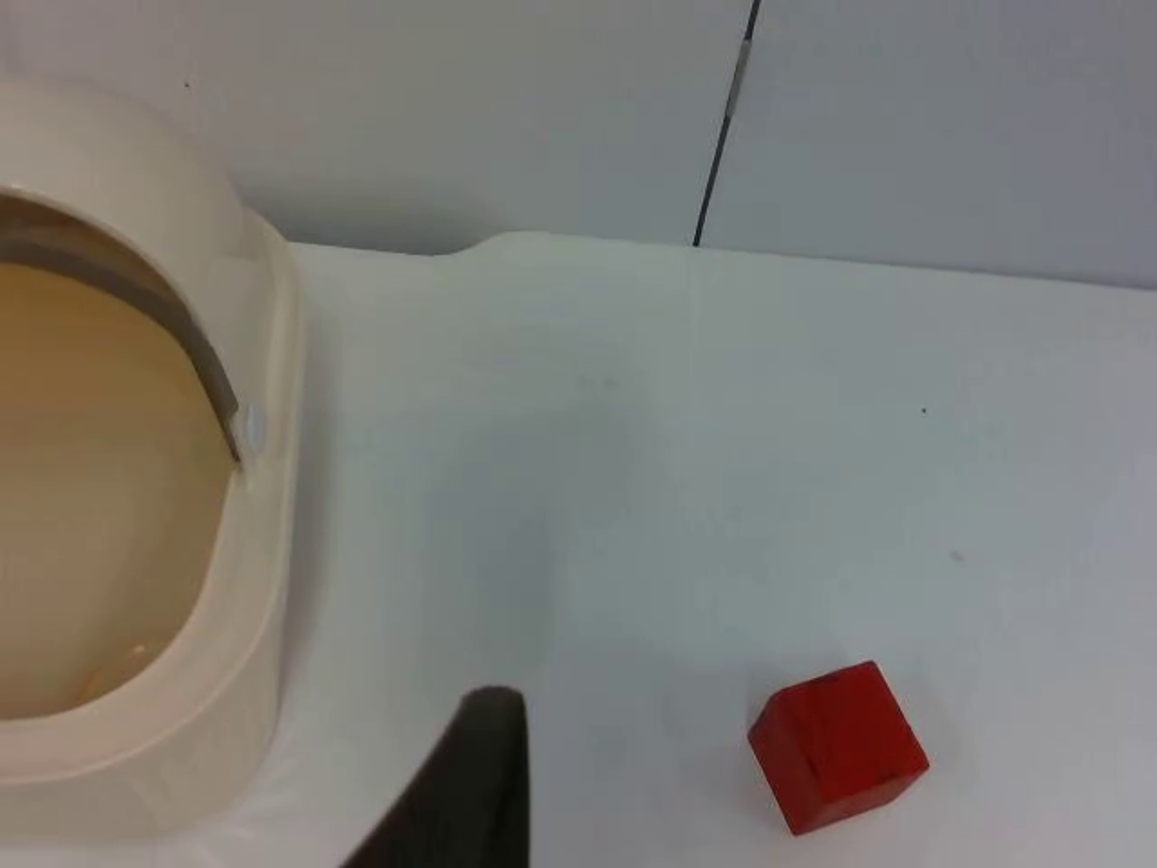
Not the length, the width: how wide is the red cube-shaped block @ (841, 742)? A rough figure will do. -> Probably around 7 cm.
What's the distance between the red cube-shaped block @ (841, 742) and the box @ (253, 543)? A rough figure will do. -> Somewhere around 25 cm.
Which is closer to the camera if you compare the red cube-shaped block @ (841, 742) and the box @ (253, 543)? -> The box is closer.
